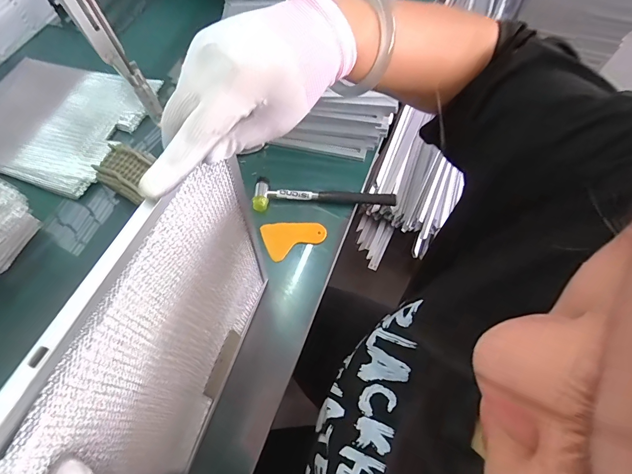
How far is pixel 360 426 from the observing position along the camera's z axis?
313mm

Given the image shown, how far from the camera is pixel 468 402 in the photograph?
0.290 meters

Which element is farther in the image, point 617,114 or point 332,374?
point 332,374

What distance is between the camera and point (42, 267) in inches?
24.65

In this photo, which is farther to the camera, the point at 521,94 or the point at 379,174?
the point at 379,174

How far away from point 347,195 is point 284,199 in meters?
0.109

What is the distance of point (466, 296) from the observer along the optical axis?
303mm

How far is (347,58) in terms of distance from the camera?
0.844 feet

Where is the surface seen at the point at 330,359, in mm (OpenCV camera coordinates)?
(28, 242, 731)

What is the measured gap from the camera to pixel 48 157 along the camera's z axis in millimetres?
654

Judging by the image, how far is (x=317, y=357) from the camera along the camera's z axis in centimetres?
73.2

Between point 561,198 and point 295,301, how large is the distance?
1.261ft

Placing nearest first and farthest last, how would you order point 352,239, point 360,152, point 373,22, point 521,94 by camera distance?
point 373,22, point 521,94, point 360,152, point 352,239

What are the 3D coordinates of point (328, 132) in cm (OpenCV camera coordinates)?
(2.1, -18.9, 66.7)

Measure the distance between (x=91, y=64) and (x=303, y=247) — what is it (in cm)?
86.5

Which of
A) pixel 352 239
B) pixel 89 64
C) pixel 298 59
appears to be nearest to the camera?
pixel 298 59

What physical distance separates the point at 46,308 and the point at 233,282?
39.9cm

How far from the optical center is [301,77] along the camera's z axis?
24.5 cm

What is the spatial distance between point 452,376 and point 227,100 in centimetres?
26.2

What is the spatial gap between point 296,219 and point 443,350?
371mm

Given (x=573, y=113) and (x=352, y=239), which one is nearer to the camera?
(x=573, y=113)

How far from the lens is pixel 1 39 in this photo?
79.8cm

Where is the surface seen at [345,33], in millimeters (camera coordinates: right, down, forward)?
(19, -137, 248)
